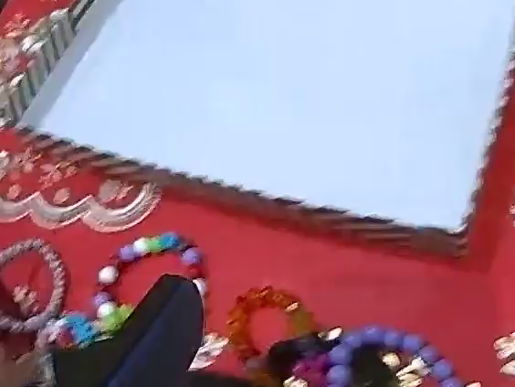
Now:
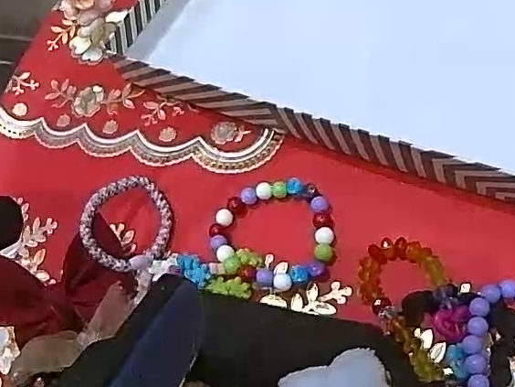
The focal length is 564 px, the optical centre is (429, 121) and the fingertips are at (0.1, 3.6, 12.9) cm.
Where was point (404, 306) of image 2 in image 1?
[271, 355]
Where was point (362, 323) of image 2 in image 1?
[227, 375]
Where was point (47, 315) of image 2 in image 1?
out of view
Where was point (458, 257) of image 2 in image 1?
[324, 302]
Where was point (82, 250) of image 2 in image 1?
out of view
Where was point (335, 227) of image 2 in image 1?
[208, 279]
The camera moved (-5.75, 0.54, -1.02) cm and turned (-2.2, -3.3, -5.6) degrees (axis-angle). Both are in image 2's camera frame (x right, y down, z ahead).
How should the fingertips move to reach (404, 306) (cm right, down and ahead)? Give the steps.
In image 1: (271, 355)
Lens distortion: too large to triangulate
Estimated depth ≈ 25.6 cm
Right of the camera ≈ -1.2 cm
Down from the camera ≈ 8.7 cm
Offset = (right, down, depth) - fingertips = (-1.2, 8.7, 25.6) - (0.1, 3.6, 12.9) = (-1.3, 5.1, 12.7) cm
Between the fingers? no
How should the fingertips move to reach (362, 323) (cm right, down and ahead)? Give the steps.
In image 1: (227, 375)
Lens distortion: too large to triangulate
Estimated depth ≈ 24.6 cm
Right of the camera ≈ -3.1 cm
Down from the camera ≈ 9.3 cm
Offset = (right, down, depth) - fingertips = (-3.1, 9.3, 24.6) - (0.1, 3.6, 12.9) = (-3.2, 5.7, 11.7) cm
Between the fingers? no
